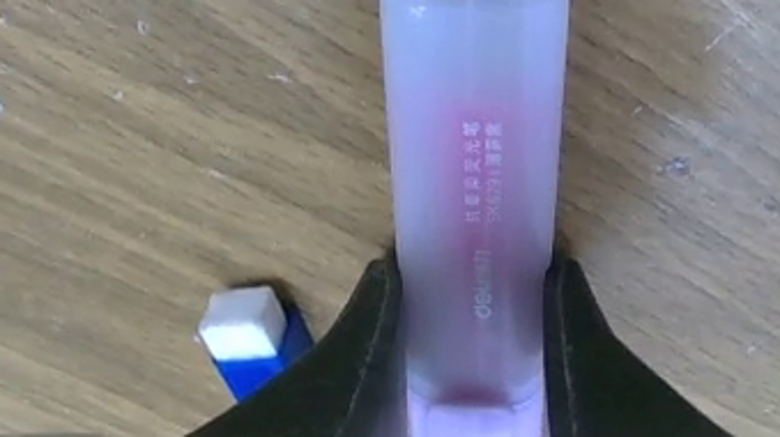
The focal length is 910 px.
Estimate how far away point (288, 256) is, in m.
0.152
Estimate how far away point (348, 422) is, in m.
0.088
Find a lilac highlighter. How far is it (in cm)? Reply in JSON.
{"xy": [475, 8], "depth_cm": 11.0}
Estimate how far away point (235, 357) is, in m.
0.150
